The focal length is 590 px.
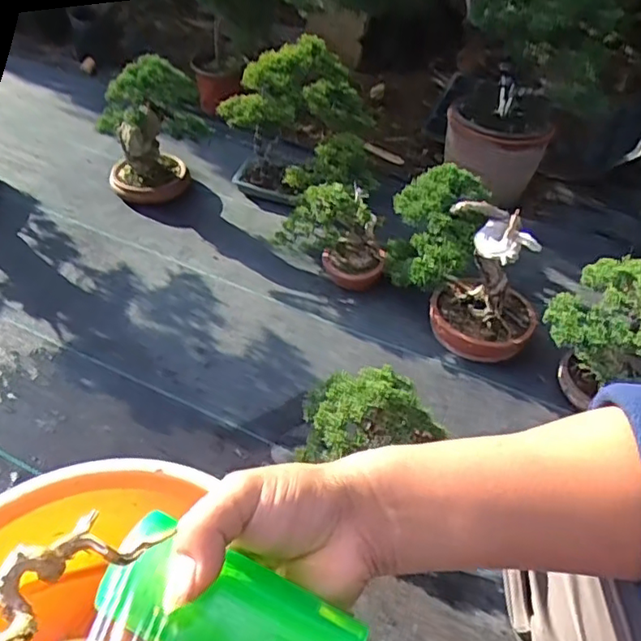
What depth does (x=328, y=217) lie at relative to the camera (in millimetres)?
987

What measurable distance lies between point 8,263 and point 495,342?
868 millimetres

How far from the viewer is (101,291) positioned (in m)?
1.032

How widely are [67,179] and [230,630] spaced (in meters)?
1.210

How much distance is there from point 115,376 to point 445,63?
1.504 meters

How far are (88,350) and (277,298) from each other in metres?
0.325

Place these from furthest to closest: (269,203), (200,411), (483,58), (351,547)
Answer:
(483,58)
(269,203)
(200,411)
(351,547)

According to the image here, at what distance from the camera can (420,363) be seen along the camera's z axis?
3.154 feet

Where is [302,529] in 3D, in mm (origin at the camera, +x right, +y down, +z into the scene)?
(-9, 105, 297)

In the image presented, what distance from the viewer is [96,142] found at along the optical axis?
1364 millimetres

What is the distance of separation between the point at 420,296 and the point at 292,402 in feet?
0.976

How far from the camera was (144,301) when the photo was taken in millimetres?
1028

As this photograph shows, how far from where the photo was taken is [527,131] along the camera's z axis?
1252 millimetres

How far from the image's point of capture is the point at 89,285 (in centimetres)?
104.4

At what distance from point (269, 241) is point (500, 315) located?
44.9 cm

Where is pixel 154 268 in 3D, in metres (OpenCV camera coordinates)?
(-0.307, -0.095, 1.090)

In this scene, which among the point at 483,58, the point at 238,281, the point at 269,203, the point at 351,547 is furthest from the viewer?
the point at 483,58

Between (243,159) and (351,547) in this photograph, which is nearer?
(351,547)

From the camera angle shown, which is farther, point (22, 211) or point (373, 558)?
point (22, 211)

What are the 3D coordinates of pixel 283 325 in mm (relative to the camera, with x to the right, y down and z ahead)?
(-63, 9, 1012)

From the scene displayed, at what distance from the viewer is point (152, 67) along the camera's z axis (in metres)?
1.095

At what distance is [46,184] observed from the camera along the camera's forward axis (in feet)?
4.111

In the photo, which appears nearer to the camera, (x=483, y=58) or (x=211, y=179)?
(x=211, y=179)
